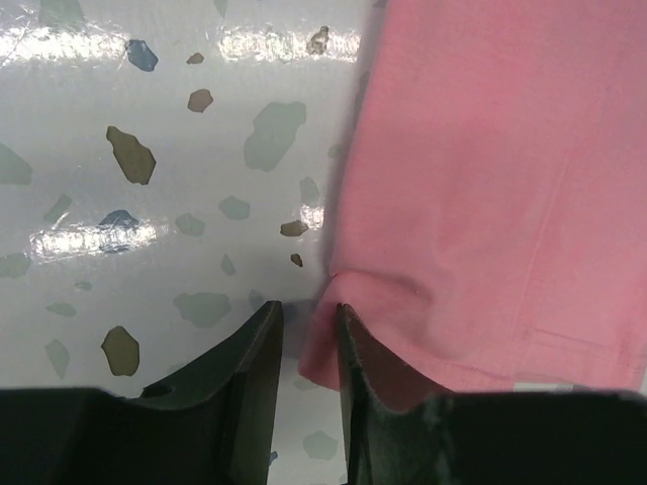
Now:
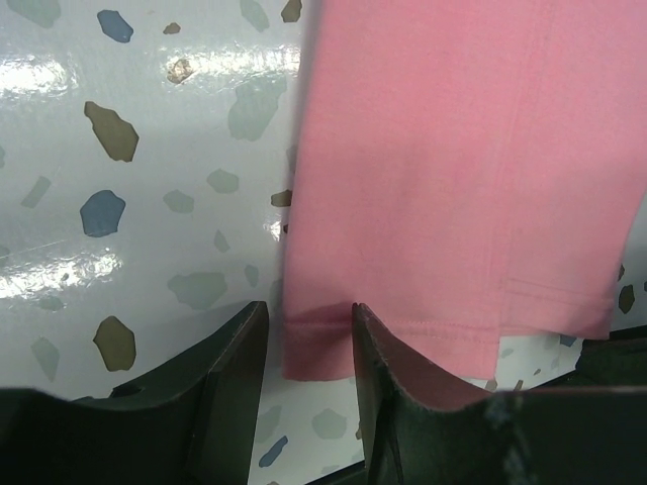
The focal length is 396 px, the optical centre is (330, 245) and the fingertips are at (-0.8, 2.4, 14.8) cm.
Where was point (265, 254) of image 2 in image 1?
[270, 280]
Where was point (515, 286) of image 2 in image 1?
[540, 337]
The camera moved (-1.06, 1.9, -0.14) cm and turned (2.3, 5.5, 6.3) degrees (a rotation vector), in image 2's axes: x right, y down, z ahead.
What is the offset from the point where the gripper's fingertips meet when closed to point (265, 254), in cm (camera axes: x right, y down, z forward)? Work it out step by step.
Match in image 1: (270, 280)
Lens distortion: small
With the camera's turn undone = (270, 280) rotated by (-2.3, -5.5, -6.3) degrees = (235, 306)
Shift in y = 306 - 254 = 52 px
Pixels from centre = 306 - 245 = 61 px
Depth = (focal length * move down - pixels from centre * move ahead) / shift = (396 * 1.9 - 61 * (-0.14)) / 52 = (752.4 - (-8.54)) / 52 = 760.94 / 52 = 14.6 cm
Right of the camera = (x - centre x) * depth / focal length = (265 - 330) * 14.6 / 396 = -2.4 cm
Down from the camera = (y - centre y) * depth / focal length = (254 - 245) * 14.6 / 396 = 0.3 cm
Offset = (right, down, depth) - fingertips = (-2.4, 0.3, 14.6) - (-0.8, 2.4, 14.8) = (-1.6, -2.1, -0.2) cm
Would closing now pinch that exact spot? maybe
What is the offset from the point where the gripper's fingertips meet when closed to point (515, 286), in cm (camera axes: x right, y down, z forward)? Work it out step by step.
Match in image 1: (540, 337)
Lens distortion: small
With the camera's turn undone = (540, 337) rotated by (-2.3, -5.5, -6.3) degrees = (504, 328)
Shift in y = 328 - 286 = 42 px
Pixels from centre = 328 - 245 = 83 px
Depth = (focal length * move down - pixels from centre * move ahead) / shift = (396 * 1.9 - 83 * (-0.14)) / 42 = (752.4 - (-11.62)) / 42 = 764.02 / 42 = 18.2 cm
Right of the camera = (x - centre x) * depth / focal length = (515 - 330) * 18.2 / 396 = 8.5 cm
Down from the camera = (y - centre y) * depth / focal length = (286 - 245) * 18.2 / 396 = 1.9 cm
Offset = (right, down, depth) - fingertips = (8.5, 1.9, 18.2) - (-0.8, 2.4, 14.8) = (9.3, -0.5, 3.4) cm
Would closing now pinch that exact spot? no
